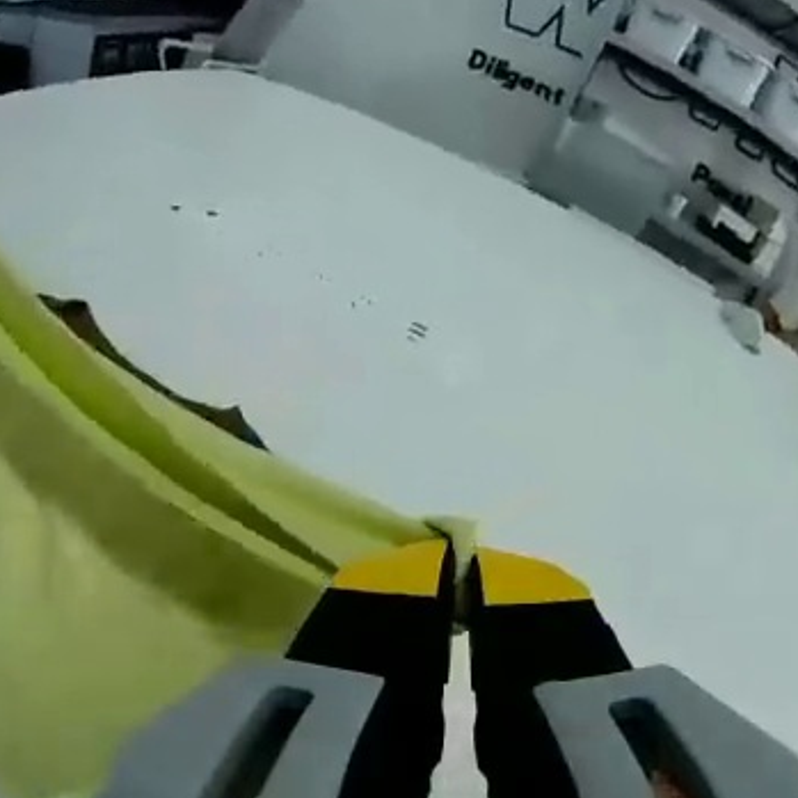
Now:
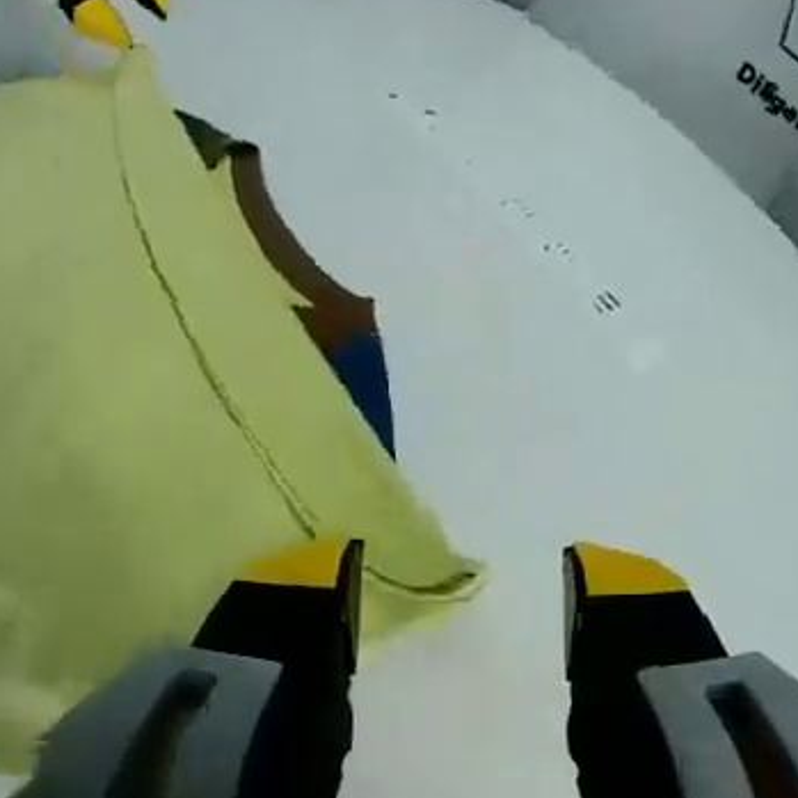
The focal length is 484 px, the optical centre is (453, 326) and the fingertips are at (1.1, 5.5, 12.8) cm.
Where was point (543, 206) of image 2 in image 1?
[336, 267]
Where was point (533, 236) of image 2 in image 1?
[338, 297]
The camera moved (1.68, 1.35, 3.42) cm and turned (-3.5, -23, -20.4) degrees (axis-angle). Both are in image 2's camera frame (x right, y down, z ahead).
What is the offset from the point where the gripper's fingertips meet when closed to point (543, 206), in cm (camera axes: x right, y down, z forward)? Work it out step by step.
Match in image 1: (336, 267)
Lens distortion: small
Without the rotation = (336, 267) rotated by (3.5, 23, 20.4) degrees = (563, 235)
Parallax in y = 235 − 206 = 29 px
Pixels from centre = 235 − 326 = -91 px
Depth = (focal length × move down − pixels from centre × move ahead) ÷ parallax = (484 × 1.35 − (-91) × 3.42) ÷ 29 = (653.4 − (-311.22)) ÷ 29 = 964.62 ÷ 29 = 33.3 cm
Right of the camera ≈ 6.3 cm
Down from the camera ≈ -8.5 cm
Offset = (right, down, depth) − fingertips = (6.3, -8.5, 33.3) − (1.1, 5.5, 12.8) = (5.2, -14.0, 20.5) cm
Between the fingers? no
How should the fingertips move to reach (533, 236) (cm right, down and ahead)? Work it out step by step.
Match in image 1: (338, 297)
Lens distortion: small
Without the rotation = (338, 297) rotated by (3.5, 23, 20.4) degrees = (554, 264)
Parallax in y = 264 − 236 = 28 px
Pixels from centre = 264 − 326 = -62 px
Depth = (focal length × move down − pixels from centre × move ahead) ÷ parallax = (484 × 1.35 − (-62) × 3.42) ÷ 28 = (653.4 − (-212.04)) ÷ 28 = 865.44 ÷ 28 = 30.9 cm
Right of the camera = (x − centre x) × depth ÷ focal length = (533 − 453) × 30.9 ÷ 484 = 5.1 cm
Down from the camera = (y − centre y) × depth ÷ focal length = (236 − 326) × 30.9 ÷ 484 = -5.7 cm
Offset = (right, down, depth) − fingertips = (5.1, -5.7, 30.9) − (1.1, 5.5, 12.8) = (4.0, -11.2, 18.1) cm
Between the fingers? no
